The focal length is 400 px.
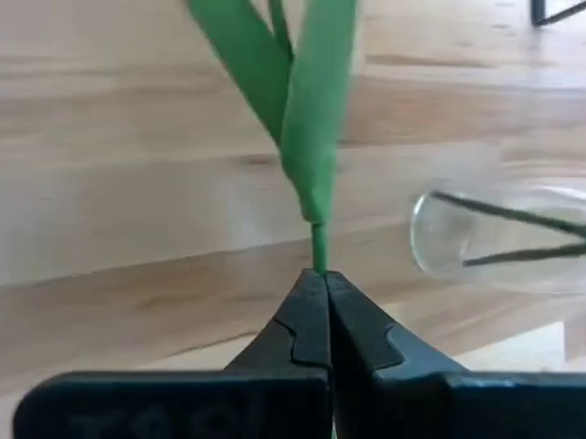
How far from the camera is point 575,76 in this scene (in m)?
0.278

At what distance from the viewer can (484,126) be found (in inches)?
9.74

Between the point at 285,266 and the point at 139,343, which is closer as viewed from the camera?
the point at 139,343

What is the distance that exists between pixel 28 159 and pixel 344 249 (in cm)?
15.1

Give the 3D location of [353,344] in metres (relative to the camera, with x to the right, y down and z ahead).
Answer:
(0.011, 0.022, 0.070)

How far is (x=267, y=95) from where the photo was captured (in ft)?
0.346

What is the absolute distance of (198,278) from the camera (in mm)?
184

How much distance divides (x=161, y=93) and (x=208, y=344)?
0.386ft

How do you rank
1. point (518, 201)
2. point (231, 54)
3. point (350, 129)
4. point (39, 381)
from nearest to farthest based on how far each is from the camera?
point (231, 54)
point (39, 381)
point (350, 129)
point (518, 201)

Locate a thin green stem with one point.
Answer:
(319,238)

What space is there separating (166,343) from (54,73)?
4.89 inches

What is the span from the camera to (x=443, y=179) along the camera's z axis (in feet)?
0.778

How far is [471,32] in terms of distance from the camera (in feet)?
0.788

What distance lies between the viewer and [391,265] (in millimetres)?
225

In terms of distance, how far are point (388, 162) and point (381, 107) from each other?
0.030m

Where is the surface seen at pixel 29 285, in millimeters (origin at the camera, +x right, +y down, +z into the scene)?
(-107, 27, 158)

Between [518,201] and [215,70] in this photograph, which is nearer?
[215,70]

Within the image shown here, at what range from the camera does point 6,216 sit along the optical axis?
15.4cm
